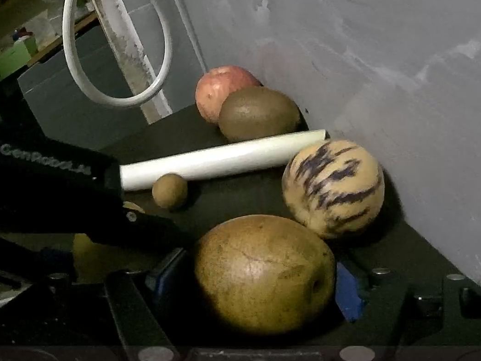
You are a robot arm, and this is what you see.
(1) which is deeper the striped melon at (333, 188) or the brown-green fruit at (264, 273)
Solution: The striped melon
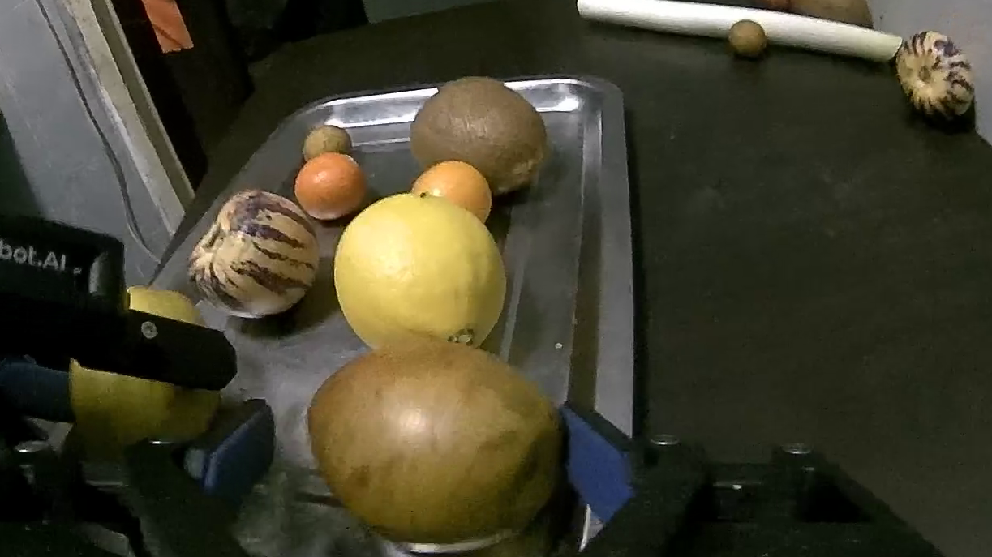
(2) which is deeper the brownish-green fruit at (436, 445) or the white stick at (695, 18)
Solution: The white stick
